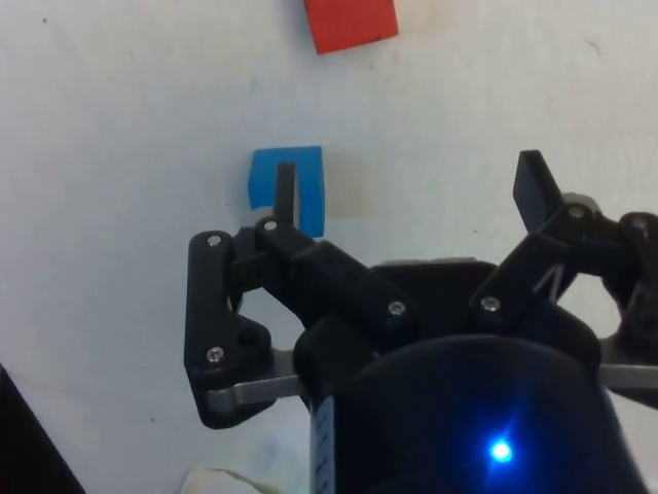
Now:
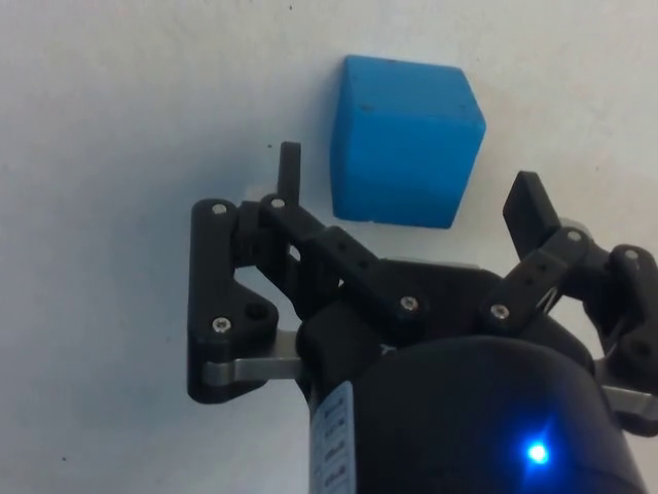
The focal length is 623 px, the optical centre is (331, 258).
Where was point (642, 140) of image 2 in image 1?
[447, 165]
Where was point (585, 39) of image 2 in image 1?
[386, 116]
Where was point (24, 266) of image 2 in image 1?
[106, 292]
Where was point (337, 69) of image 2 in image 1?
[249, 158]
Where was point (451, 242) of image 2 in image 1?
[354, 244]
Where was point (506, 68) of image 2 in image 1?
[346, 139]
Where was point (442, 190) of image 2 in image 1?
[308, 216]
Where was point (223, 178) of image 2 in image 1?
[205, 225]
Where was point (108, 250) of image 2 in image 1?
[151, 276]
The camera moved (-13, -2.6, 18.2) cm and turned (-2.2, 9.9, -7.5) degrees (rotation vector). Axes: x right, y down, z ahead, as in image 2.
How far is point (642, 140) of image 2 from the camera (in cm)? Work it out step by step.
Same point in image 1: (447, 165)
Lens distortion: small
Corrected for the turn = (447, 165) rotated by (2.2, -9.9, 7.5) degrees = (351, 151)
Shift in x = 351 - 642 = -291 px
Pixels from centre = 351 - 331 = 20 px
Depth = (focal length × move right - pixels from centre × move ahead) / shift = (623 × (-13) - 20 × 18.2) / (-291) = (-8099 - 364) / (-291) = -8463 / (-291) = 29.1 cm
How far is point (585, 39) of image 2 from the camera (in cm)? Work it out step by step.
Same point in image 1: (386, 116)
Lens distortion: small
Corrected for the turn = (386, 116) rotated by (2.2, -9.9, 7.5) degrees = (298, 92)
Shift in x = 298 - 585 = -287 px
Pixels from centre = 298 - 331 = -33 px
Depth = (focal length × move right - pixels from centre × move ahead) / shift = (623 × (-13) - (-33) × 18.2) / (-287) = (-8099 - (-600.6)) / (-287) = -7498.4 / (-287) = 26.1 cm
